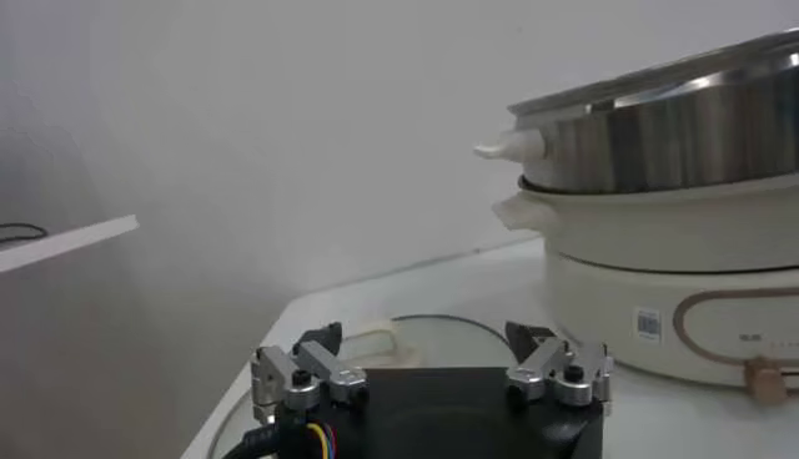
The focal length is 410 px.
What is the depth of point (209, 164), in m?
0.66
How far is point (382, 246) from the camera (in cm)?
69.5
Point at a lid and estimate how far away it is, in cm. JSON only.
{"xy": [744, 61], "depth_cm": 21.2}
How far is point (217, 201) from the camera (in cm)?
67.5
